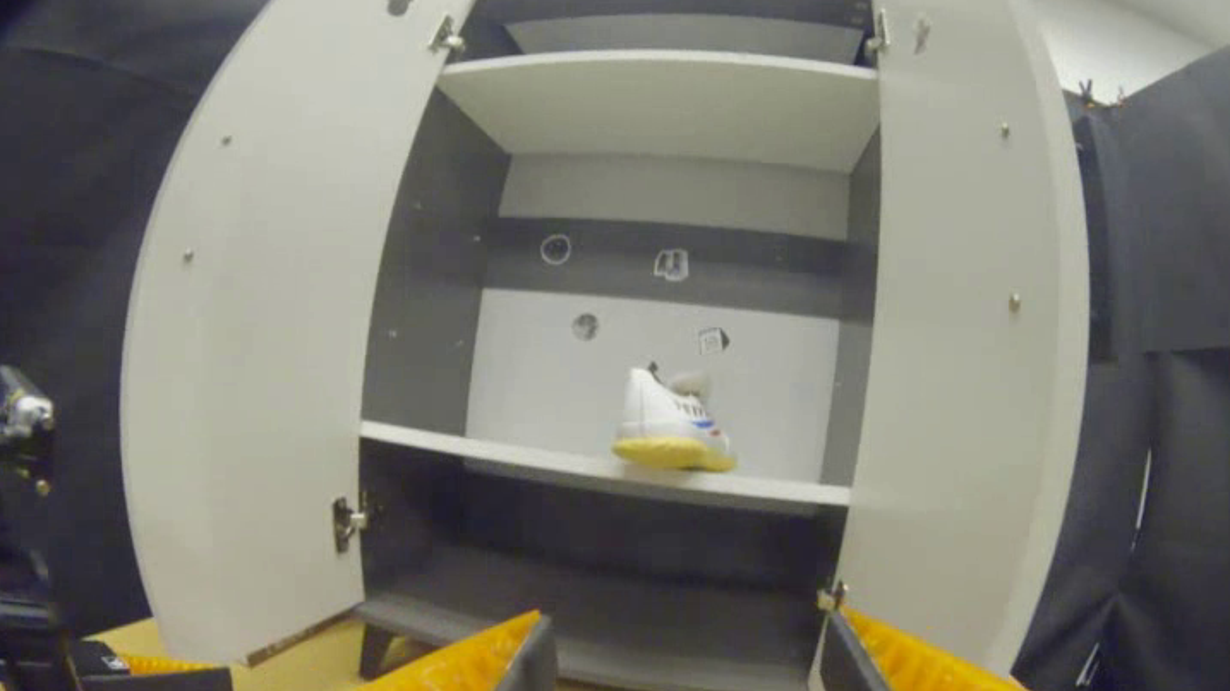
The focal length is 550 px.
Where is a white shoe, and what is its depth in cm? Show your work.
Pixel: (668, 427)
Opposite edges: (624, 409), (722, 430)
Apparent size = sqrt((722 - 624)^2 + (430 - 409)^2) = 100 px
Physical size ≈ 8.4 cm
Depth = focal length * physical size / apparent size = 550 * 8.4 / 100 = 46.2 cm
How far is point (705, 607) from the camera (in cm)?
58.5
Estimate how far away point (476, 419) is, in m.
0.76
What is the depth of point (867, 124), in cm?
52.0
